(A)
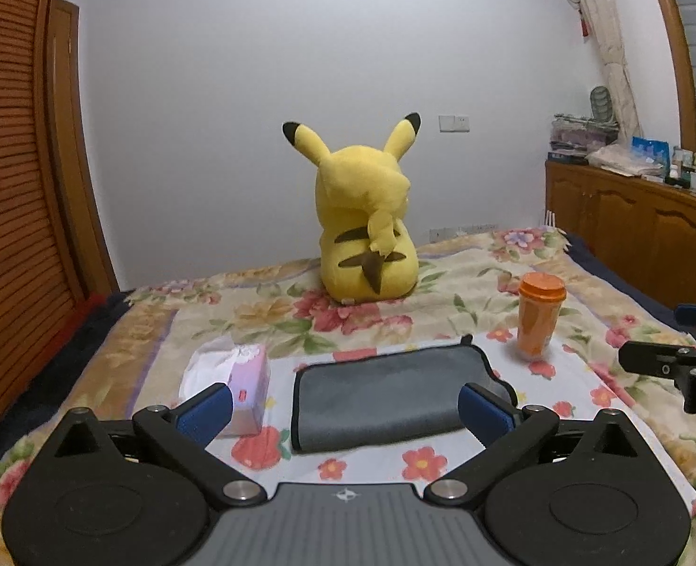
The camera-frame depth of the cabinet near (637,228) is 113.0 cm.
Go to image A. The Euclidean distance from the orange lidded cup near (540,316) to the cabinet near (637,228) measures 119.9 cm.
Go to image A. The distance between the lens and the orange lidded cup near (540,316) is 48.1 cm.
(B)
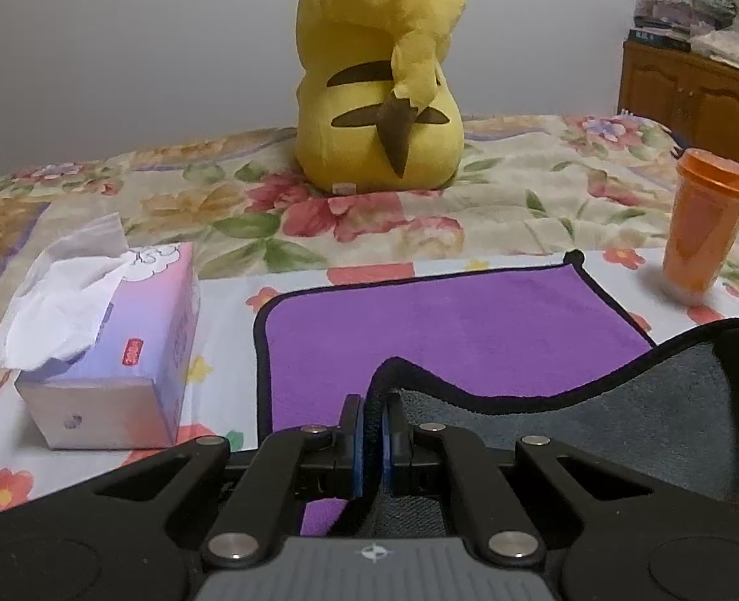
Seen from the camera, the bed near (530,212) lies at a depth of 57.4 cm.
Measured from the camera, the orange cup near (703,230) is 33.8 cm away.
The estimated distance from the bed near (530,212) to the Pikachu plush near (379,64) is 26.9 cm.
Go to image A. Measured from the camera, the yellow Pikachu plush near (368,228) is 74.4 cm away.
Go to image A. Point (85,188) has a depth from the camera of 143.1 cm.
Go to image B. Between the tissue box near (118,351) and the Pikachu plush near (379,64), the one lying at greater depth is the Pikachu plush.
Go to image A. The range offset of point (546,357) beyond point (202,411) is 41.1 cm.
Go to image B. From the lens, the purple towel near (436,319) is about 35.2 cm away.
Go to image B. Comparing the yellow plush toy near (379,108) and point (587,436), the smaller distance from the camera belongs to point (587,436).
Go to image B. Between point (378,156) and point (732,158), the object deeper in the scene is point (732,158).
